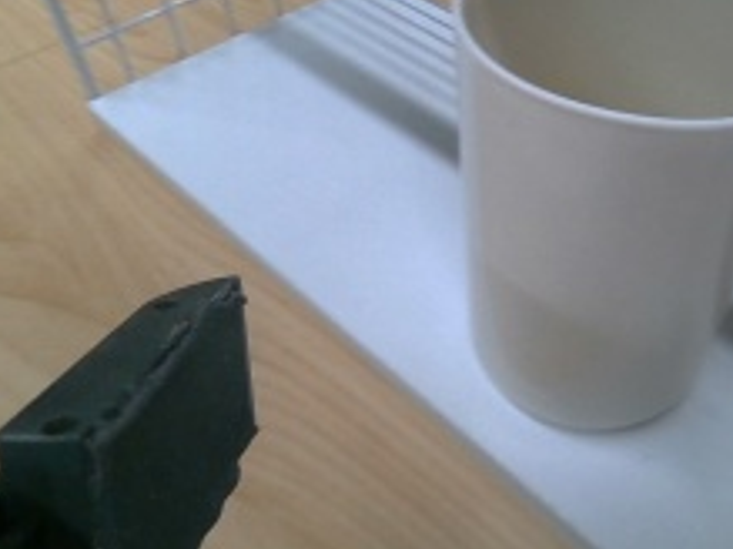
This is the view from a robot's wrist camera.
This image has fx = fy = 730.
**Question:** does the open white paper cup near (x=630, y=192) sit further than 10 inches away from the lens
(yes/no)
**Answer:** no

**Question:** how far is it the open white paper cup near (x=630, y=192) to pixel (x=681, y=286)
Tell me briefly.
**Answer:** Somewhere around 1.2 inches.

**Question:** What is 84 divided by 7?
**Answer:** 84 divided by 7 is 12.

**Question:** Depth reading at pixel (x=580, y=406)? Tell me briefly.
**Answer:** It's about 6.8 inches away.

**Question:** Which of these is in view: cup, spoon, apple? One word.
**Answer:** Cup

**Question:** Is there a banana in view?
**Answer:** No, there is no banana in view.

**Question:** From where this photo was taken, how far away is pixel (x=38, y=182)? Tell me briefly.
**Answer:** It's 11.8 inches away.

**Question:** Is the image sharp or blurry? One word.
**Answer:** Blurry

